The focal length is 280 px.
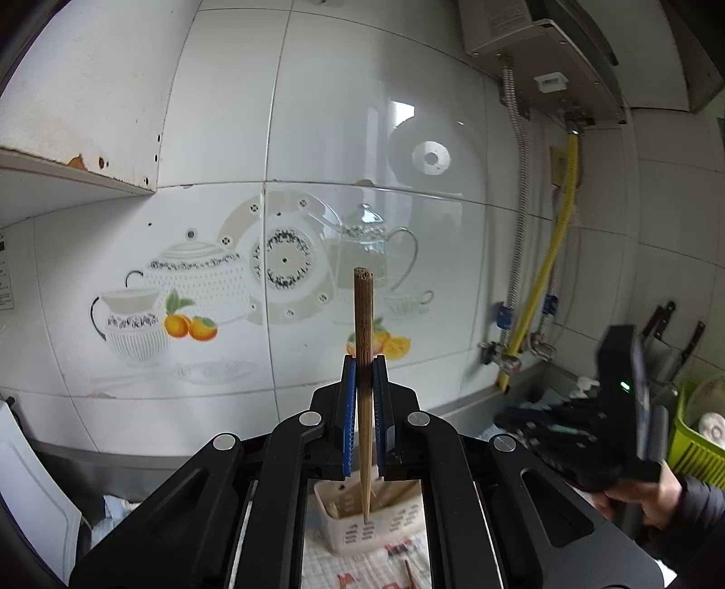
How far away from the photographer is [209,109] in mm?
217

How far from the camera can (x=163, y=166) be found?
0.214 m

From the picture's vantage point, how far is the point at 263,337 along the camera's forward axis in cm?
31.0

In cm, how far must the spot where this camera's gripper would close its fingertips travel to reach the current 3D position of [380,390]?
3.6

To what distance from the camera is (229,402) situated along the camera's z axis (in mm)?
309

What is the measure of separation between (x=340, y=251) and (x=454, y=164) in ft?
0.700

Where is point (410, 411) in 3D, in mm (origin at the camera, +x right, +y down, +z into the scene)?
(15, 39, 85)

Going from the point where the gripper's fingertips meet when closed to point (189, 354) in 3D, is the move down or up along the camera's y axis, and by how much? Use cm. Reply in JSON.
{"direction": "down", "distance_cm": 3.7}

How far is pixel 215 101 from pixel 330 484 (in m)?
0.459

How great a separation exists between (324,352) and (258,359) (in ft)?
0.274

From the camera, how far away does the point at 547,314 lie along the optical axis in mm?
486

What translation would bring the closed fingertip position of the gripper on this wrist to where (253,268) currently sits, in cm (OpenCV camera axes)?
(-12.2, -6.2, 15.6)

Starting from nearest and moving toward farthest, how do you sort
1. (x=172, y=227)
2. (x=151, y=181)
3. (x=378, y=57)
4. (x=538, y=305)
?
(x=151, y=181)
(x=172, y=227)
(x=378, y=57)
(x=538, y=305)

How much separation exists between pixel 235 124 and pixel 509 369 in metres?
0.536

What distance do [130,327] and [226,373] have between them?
0.133 meters

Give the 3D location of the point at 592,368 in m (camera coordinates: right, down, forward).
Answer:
(0.544, 0.181, 0.486)

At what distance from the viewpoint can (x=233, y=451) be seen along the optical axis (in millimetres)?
62

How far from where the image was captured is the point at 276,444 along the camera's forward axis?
67 millimetres

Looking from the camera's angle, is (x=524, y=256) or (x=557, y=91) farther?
(x=524, y=256)

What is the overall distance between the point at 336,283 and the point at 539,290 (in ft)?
1.206

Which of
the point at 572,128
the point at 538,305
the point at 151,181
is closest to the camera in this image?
the point at 151,181

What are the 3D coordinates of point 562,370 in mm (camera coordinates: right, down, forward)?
(504, 199, 565)

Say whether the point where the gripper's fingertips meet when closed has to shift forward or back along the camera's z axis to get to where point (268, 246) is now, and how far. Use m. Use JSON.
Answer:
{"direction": "forward", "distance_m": 0.157}

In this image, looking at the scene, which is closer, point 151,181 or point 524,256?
point 151,181

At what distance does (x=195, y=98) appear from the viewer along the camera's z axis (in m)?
0.205

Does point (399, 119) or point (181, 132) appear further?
point (399, 119)

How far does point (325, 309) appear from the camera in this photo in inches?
13.18
